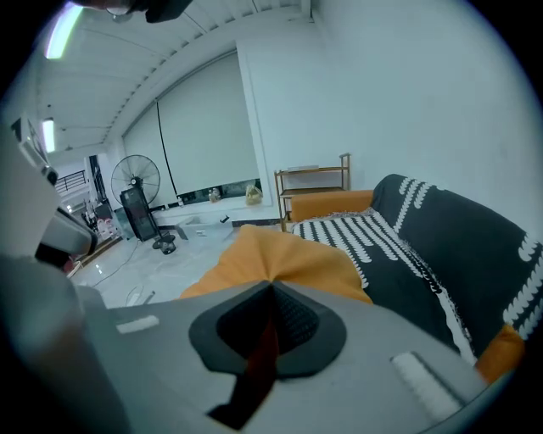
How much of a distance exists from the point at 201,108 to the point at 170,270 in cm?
215.1

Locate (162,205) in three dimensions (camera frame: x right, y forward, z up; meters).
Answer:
(-2.343, 2.292, 0.247)

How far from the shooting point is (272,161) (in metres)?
1.385

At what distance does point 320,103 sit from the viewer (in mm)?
1014

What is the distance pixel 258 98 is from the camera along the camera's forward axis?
1124mm

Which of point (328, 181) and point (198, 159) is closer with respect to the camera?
point (328, 181)

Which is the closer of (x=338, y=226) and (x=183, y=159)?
(x=338, y=226)

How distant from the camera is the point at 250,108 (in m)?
1.184

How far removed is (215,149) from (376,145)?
1864 millimetres

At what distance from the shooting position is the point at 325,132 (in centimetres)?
113.0

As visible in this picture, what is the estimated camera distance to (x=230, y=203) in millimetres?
1775

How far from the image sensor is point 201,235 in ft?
4.871

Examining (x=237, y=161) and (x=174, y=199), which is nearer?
(x=237, y=161)

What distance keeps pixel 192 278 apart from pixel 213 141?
67.60 inches

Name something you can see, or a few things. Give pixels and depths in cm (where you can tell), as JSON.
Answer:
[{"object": "wooden rack", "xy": [316, 180], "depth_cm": 136.1}, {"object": "fan", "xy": [137, 185]}, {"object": "black throw", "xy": [440, 247]}]

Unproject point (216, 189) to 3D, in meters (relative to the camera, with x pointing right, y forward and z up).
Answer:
(-0.854, 1.912, 0.433)

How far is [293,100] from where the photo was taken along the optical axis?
3.485 ft

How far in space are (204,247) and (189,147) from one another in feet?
5.098
